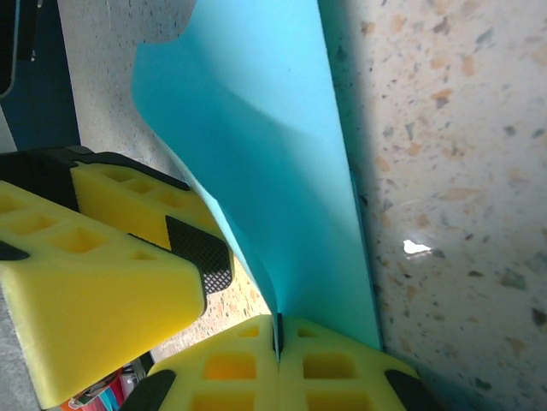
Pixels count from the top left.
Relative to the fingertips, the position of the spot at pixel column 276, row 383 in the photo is lower.
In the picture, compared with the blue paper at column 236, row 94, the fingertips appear lower.
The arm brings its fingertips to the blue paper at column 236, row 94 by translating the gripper 1 cm to the left, 6 cm up and 3 cm forward.
